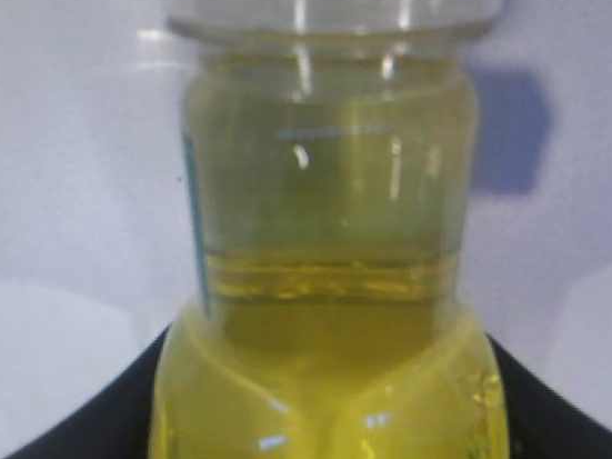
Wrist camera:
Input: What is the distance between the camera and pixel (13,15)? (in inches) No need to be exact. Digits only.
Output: 4
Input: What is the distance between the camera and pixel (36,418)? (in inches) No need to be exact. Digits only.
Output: 6
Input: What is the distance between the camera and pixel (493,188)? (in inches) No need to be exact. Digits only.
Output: 4
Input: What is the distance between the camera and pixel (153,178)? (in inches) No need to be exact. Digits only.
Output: 4
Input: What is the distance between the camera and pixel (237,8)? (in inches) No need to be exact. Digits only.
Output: 4
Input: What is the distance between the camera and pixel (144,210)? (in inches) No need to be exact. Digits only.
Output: 5
